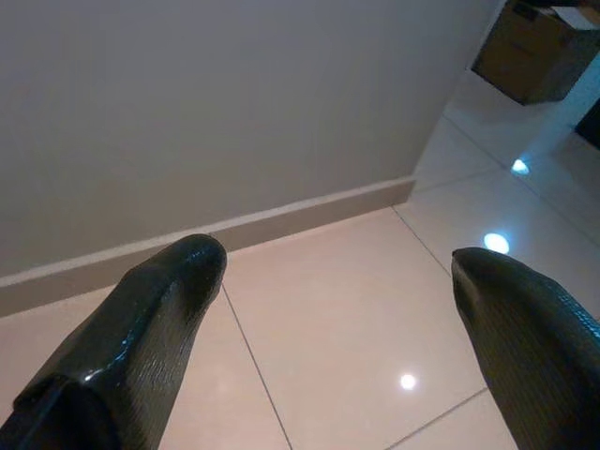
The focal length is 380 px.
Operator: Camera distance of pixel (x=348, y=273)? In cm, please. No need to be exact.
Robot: Pixel (x=348, y=273) sits about 92 cm away.
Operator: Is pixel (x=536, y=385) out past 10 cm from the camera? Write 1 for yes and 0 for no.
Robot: 0
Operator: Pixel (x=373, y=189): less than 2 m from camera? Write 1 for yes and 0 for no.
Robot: 1
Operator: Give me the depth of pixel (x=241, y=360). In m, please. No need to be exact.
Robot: Depth: 0.76 m.
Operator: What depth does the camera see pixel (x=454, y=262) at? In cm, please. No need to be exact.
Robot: About 11 cm.
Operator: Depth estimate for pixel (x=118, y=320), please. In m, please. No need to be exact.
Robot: Roughly 0.06 m.
